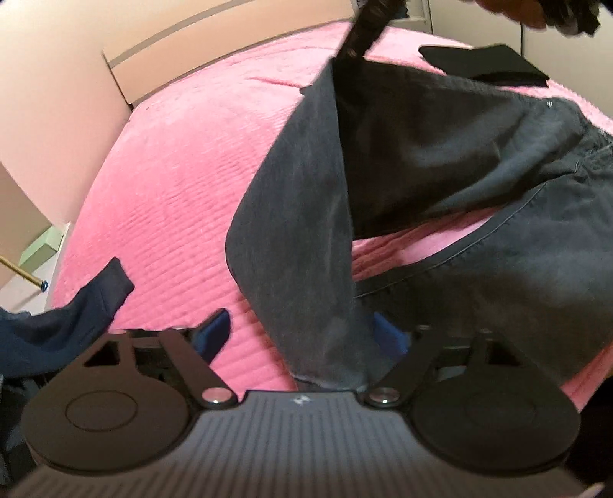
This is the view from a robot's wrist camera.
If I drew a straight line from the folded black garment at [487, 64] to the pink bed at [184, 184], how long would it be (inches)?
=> 29.4 inches
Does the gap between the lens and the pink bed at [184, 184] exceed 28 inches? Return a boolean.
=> false
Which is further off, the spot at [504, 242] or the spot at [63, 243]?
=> the spot at [63, 243]
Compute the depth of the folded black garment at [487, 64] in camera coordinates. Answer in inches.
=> 19.0 inches
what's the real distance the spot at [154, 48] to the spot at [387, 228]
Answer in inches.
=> 65.2 inches
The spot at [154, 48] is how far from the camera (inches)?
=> 44.6 inches
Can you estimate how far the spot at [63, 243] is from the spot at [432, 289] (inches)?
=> 31.4 inches
